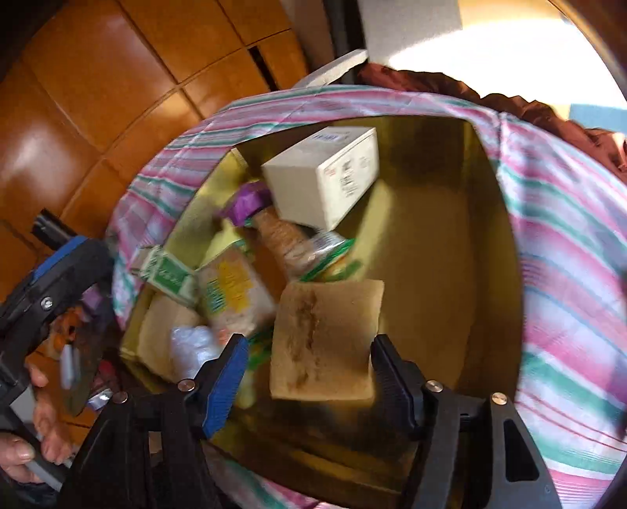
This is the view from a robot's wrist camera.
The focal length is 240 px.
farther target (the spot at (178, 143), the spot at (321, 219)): The spot at (178, 143).
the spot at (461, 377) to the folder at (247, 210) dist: Can't see any folder.
